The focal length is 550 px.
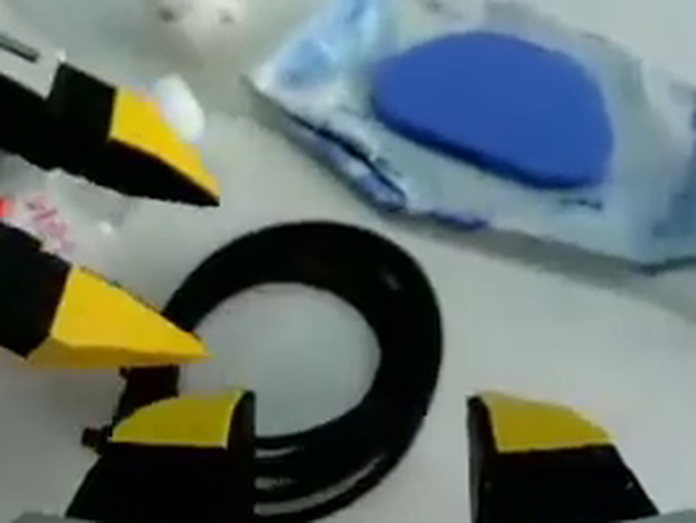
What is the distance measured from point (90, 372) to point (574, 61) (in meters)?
0.243

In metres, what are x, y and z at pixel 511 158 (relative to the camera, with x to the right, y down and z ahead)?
(0.064, -0.039, 0.206)

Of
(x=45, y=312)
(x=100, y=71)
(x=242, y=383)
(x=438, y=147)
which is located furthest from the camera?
(x=100, y=71)

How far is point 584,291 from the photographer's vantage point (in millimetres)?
184

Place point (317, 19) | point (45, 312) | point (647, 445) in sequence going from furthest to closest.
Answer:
1. point (317, 19)
2. point (647, 445)
3. point (45, 312)

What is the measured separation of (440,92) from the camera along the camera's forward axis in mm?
228

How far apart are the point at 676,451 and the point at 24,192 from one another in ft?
0.793

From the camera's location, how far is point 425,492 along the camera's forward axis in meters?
0.159

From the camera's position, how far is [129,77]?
28.9 centimetres

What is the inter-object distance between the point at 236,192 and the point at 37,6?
0.303m

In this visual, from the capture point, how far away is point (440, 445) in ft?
0.543

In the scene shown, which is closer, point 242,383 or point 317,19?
point 242,383

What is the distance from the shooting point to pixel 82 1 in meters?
0.357

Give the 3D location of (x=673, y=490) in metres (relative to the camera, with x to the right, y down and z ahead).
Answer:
(0.099, 0.077, 0.143)

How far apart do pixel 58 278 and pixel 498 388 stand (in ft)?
0.434

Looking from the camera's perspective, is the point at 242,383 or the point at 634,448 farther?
the point at 242,383

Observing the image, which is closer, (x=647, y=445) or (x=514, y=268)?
(x=647, y=445)

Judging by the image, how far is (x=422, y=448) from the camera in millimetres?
166

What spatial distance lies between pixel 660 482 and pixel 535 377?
56mm

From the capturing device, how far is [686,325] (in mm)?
170

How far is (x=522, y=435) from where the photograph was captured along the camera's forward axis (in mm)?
88

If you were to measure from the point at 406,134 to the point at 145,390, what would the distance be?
0.144m

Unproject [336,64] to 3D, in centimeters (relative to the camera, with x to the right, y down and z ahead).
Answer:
(-0.6, -9.2, 24.8)
